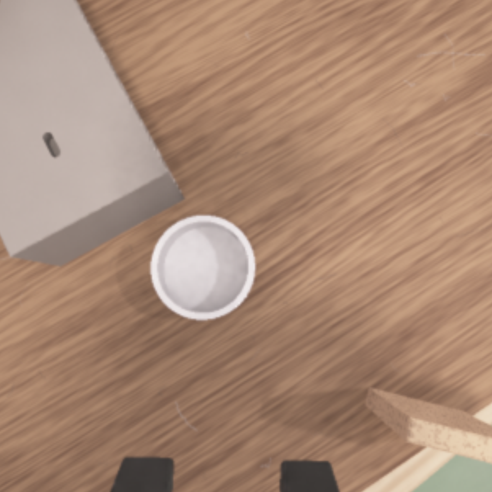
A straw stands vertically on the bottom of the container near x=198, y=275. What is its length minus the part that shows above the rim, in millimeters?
19
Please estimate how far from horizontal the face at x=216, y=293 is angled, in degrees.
0
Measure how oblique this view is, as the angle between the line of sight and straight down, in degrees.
7
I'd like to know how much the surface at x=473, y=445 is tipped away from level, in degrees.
1
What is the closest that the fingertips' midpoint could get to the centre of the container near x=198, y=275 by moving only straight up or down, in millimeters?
54
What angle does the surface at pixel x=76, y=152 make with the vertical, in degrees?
90
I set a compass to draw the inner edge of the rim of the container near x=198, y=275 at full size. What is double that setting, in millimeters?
43
